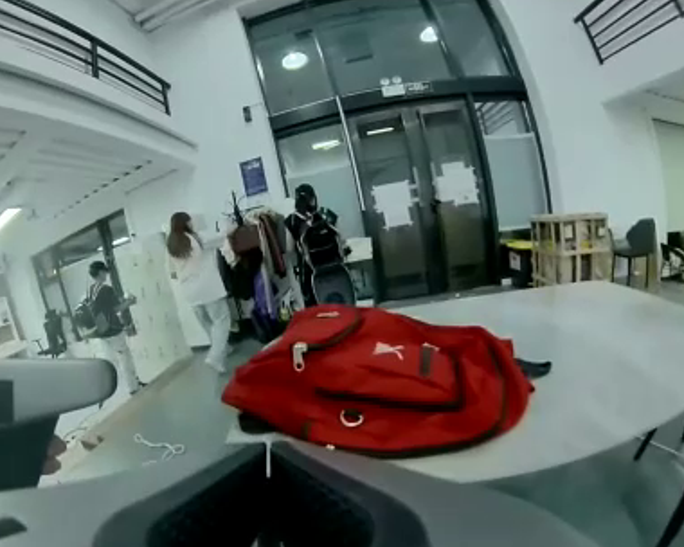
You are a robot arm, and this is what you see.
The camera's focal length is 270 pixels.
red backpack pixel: <382, 373>
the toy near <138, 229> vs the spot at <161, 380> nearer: no toy in this image
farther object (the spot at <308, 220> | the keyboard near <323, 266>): no keyboard visible
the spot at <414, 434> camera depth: 0.32 meters
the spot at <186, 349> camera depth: 3.08 meters
